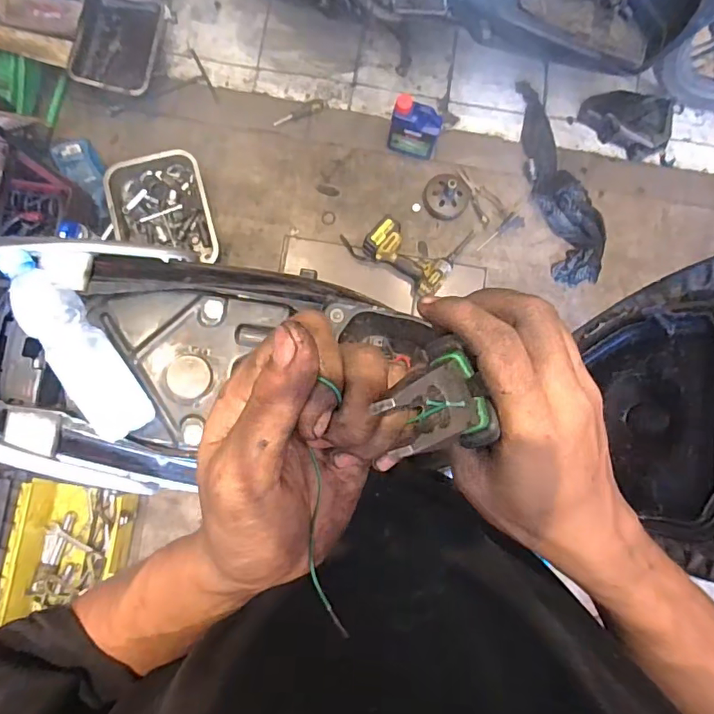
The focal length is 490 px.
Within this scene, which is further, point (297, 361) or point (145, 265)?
point (145, 265)

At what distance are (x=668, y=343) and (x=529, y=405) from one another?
458 millimetres

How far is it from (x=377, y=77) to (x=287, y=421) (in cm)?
179.3

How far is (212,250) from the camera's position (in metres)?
1.49

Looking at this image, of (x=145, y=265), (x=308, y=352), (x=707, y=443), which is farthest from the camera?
(x=145, y=265)

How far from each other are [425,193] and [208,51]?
2.848 ft

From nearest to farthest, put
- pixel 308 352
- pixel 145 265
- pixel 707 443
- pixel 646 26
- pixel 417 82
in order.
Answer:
1. pixel 308 352
2. pixel 707 443
3. pixel 145 265
4. pixel 646 26
5. pixel 417 82

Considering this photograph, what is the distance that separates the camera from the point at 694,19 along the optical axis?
4.175 feet

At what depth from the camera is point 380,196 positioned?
1.55 metres

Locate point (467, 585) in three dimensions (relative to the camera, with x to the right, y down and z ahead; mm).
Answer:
(67, 138, 291)

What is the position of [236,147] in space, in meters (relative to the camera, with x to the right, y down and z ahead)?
(-0.386, -0.666, 1.586)

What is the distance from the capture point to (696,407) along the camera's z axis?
19.91 inches

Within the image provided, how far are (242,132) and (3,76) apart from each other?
679 mm

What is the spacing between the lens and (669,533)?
19.46 inches

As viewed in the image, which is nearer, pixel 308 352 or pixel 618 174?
pixel 308 352

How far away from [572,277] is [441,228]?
1.475 feet

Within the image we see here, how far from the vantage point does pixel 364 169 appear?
157.5cm

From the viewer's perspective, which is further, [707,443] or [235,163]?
[235,163]

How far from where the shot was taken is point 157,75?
5.236 feet

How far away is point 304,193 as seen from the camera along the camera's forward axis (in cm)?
157.0

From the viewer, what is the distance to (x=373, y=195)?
5.078 ft

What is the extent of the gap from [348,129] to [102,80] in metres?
0.75

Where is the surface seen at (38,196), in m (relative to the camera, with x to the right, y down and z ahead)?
(-0.874, -0.439, 1.364)
